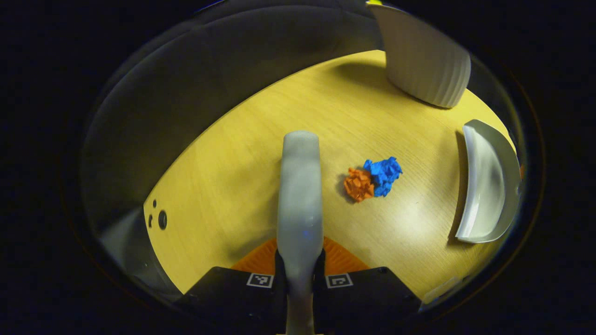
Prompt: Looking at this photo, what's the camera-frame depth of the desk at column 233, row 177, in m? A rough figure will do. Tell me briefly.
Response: Approximately 0.20 meters.

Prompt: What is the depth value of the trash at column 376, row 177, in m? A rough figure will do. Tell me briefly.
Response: Estimated at 0.14 meters.

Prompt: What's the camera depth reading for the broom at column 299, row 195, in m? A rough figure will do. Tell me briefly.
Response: 0.11 meters or so.

